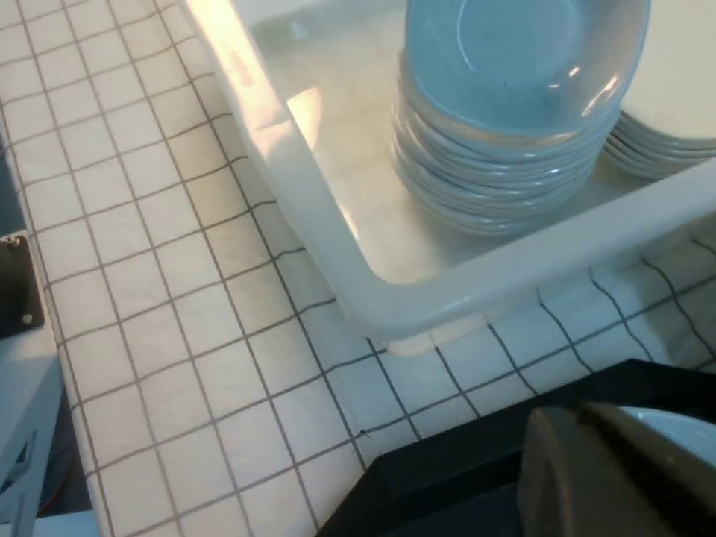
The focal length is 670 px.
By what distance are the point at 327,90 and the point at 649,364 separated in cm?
32.1

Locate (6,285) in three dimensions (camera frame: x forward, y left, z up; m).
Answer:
(0.455, 0.241, -0.011)

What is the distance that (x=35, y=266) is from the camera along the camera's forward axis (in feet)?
1.640

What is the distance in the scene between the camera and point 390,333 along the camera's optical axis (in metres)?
0.317

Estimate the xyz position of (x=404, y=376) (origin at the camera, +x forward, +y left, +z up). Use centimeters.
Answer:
(44.6, -3.1, -7.1)

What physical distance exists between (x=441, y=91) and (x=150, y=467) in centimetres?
29.1

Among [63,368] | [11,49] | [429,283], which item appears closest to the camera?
[429,283]

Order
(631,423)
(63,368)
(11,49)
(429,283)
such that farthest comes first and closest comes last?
(11,49)
(63,368)
(429,283)
(631,423)

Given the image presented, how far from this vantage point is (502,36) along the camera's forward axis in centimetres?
38.4

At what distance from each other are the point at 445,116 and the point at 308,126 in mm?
184

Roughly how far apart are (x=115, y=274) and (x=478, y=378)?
0.881 ft

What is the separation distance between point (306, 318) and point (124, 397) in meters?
0.133

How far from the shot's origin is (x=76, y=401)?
1.465 feet

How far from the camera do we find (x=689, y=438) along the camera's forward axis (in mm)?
402

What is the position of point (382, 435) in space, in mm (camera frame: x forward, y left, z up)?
(427, -16, -106)

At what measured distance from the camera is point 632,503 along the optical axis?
0.289 ft

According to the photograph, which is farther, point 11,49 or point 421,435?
point 11,49

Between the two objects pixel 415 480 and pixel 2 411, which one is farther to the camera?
pixel 2 411

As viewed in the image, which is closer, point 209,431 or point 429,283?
point 429,283

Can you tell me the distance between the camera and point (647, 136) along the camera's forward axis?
0.447 meters

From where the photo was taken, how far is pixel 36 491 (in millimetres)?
542

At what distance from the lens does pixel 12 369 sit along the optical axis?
1.573 feet

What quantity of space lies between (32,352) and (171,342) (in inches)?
4.29
